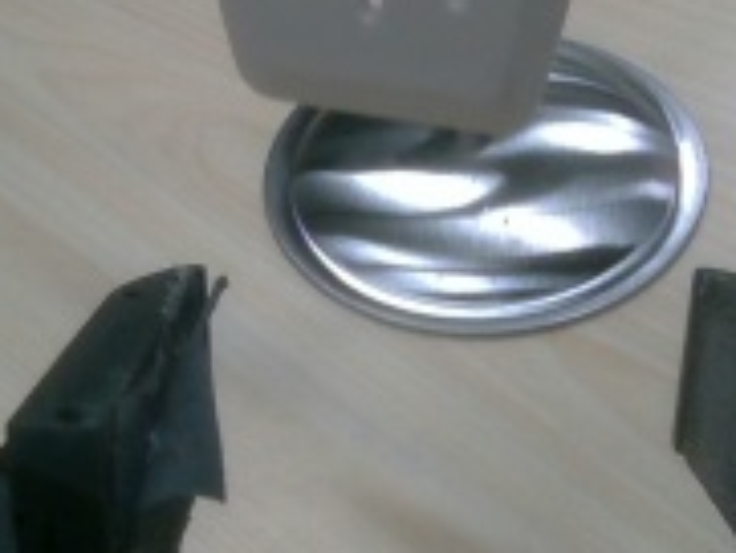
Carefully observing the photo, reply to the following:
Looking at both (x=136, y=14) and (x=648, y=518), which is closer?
(x=648, y=518)

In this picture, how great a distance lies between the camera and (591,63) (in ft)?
1.058

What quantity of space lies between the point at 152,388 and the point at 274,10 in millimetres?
125

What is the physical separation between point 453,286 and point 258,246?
2.65 inches

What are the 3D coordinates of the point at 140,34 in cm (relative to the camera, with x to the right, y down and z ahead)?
(-9.6, -10.2, 37.0)

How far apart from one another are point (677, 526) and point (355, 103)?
129 millimetres

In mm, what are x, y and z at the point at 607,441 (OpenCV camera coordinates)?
(63, 43, 233)

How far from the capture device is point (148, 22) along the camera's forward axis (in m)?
0.376

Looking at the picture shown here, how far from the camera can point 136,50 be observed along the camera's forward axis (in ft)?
1.193

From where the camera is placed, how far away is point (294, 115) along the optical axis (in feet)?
1.046

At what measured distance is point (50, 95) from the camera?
34.9 centimetres

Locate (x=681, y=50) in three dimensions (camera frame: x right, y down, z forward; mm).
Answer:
(118, -85, 331)

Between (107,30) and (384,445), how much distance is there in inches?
9.13

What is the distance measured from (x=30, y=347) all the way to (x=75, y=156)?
0.084 metres

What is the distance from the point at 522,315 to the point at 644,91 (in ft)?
0.347

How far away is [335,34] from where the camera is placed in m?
0.183

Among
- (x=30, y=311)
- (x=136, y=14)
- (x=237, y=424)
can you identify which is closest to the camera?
(x=237, y=424)

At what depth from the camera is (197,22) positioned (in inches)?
14.68

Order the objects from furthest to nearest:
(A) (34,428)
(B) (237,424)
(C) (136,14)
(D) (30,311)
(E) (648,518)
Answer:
(C) (136,14), (D) (30,311), (B) (237,424), (E) (648,518), (A) (34,428)

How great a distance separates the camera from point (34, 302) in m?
0.283

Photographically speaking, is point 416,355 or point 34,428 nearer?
point 34,428

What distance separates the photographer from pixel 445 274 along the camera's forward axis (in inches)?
10.55

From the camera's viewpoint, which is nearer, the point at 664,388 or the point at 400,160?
the point at 664,388
